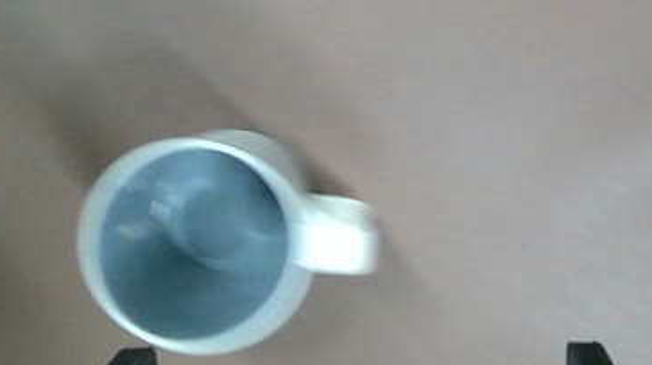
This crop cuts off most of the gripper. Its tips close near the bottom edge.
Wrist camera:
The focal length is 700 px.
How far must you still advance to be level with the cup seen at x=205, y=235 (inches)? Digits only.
6.9

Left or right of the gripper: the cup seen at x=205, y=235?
left

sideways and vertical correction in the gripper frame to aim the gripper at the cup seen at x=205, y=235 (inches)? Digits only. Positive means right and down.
[-3.5, 1.0]

